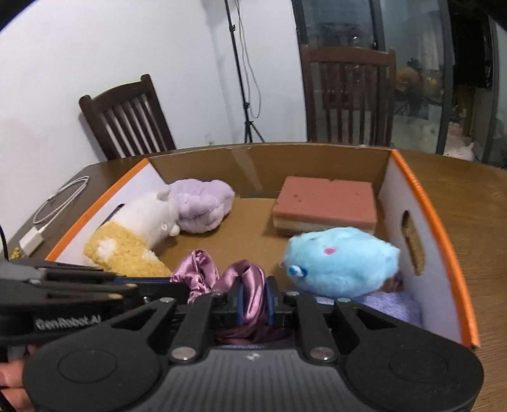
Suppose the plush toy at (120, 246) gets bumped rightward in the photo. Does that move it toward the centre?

yes

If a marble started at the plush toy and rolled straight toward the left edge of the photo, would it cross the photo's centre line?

no

